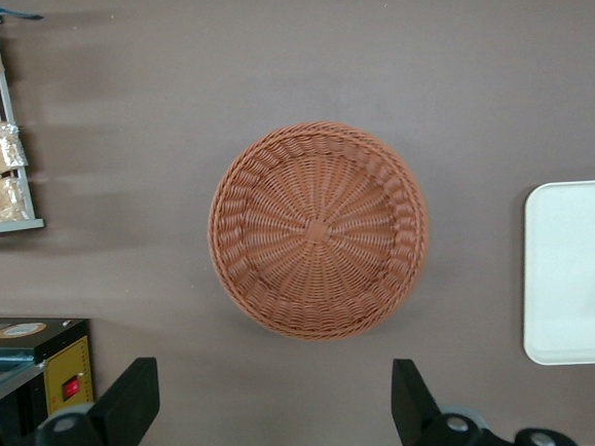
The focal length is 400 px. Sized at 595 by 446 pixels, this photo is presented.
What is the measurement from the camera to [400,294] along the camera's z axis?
0.531 m

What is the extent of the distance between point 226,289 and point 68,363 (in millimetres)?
259

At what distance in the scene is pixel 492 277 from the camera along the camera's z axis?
22.42 inches

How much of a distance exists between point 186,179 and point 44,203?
0.228 m

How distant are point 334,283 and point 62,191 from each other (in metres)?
0.436

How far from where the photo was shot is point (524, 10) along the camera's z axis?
535 millimetres

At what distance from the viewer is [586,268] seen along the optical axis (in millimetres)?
554

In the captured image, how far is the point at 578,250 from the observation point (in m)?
0.552

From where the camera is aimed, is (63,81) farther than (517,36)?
Yes

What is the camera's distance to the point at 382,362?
595 mm

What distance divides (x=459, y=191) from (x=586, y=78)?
22.2 centimetres

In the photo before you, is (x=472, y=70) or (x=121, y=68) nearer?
(x=472, y=70)

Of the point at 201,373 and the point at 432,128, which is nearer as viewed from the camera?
the point at 432,128

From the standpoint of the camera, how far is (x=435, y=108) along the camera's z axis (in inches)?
21.88

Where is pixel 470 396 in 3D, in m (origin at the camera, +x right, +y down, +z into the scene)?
(0.263, 0.264, 0.588)

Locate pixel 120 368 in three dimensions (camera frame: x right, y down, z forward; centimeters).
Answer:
(-28.3, 23.3, 63.5)

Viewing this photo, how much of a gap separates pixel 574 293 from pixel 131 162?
67.7 cm

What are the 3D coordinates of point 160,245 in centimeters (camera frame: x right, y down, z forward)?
(-20.7, 3.4, 61.0)

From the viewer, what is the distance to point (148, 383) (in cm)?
14.1

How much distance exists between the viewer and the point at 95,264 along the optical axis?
62.2 centimetres

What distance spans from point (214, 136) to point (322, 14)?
0.226 meters
